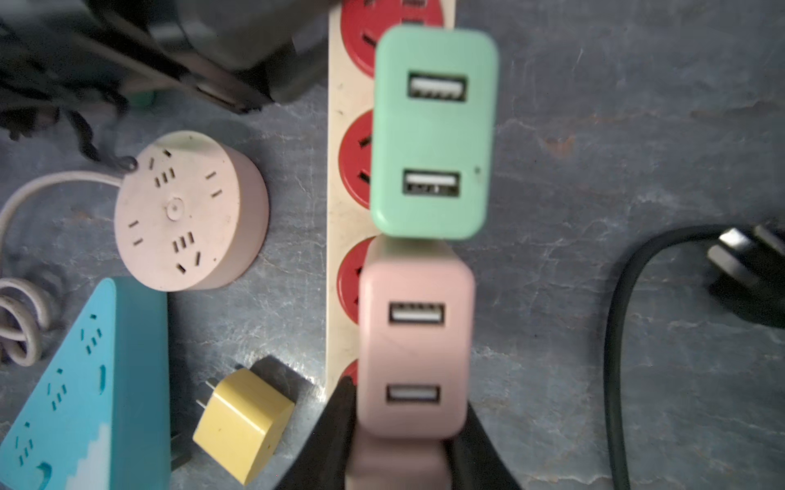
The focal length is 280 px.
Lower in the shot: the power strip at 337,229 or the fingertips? the fingertips
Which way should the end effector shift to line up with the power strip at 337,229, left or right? left
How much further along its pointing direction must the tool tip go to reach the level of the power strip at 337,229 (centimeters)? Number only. 2.9
